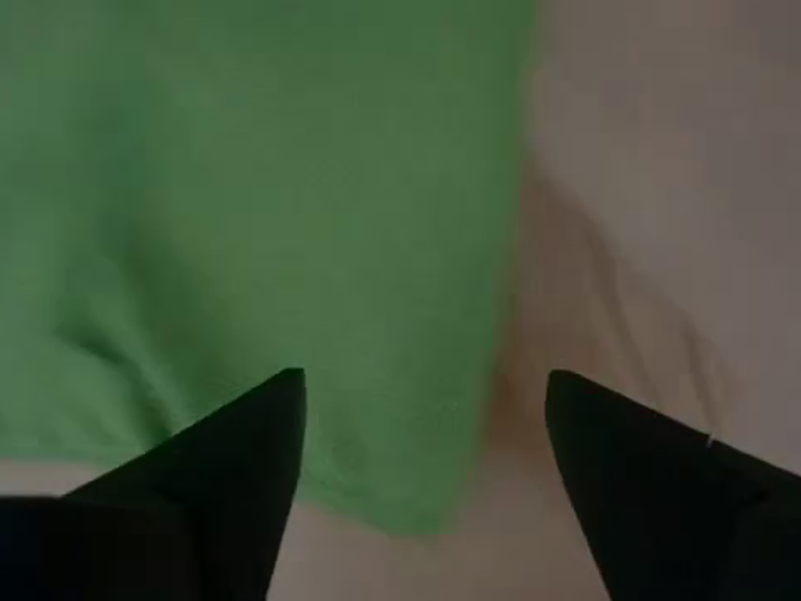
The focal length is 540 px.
Question: Distance the end effector must still advance to draw even with the green towel near <182, 186>?
Answer: 6.4 cm

Question: does the tool need to go right to center on the green towel near <182, 186>
Answer: No

Question: Say whether I should move up or down, in my camera's view, to point at the green towel near <182, 186>.
Answer: Up

